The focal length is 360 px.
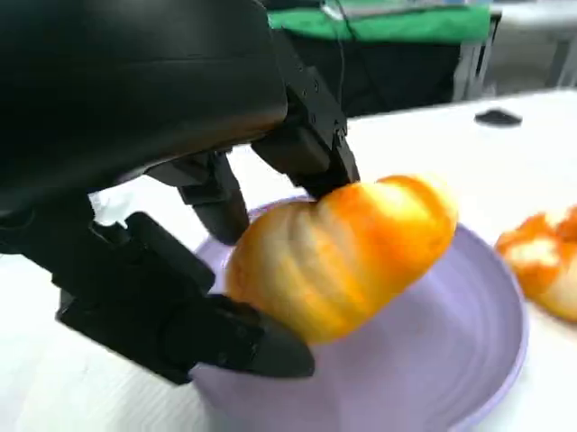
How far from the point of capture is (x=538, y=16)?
0.792 m

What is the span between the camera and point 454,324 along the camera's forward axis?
0.199 meters

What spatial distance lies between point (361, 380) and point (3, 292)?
0.866ft

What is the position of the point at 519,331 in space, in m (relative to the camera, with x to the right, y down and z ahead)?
(0.106, 0.054, 0.165)

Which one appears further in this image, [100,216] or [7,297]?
[100,216]

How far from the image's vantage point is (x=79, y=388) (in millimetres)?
192

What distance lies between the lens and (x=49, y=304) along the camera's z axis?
0.247 meters

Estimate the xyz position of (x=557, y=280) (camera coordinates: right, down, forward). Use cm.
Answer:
(14.5, 3.5, 19.3)

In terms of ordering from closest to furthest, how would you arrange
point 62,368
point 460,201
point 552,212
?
point 62,368 → point 552,212 → point 460,201

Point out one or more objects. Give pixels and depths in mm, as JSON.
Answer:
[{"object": "green cloth", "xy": [397, 19], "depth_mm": 733}]

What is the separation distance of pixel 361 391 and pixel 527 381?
8.4cm

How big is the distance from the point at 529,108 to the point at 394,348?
486 millimetres

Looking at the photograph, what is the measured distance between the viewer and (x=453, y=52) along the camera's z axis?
775 millimetres

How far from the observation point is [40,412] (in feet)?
0.597

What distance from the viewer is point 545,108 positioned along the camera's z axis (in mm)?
506

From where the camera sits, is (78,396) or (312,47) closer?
(78,396)

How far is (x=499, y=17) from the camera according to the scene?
2.489 ft

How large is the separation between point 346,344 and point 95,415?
0.446 ft
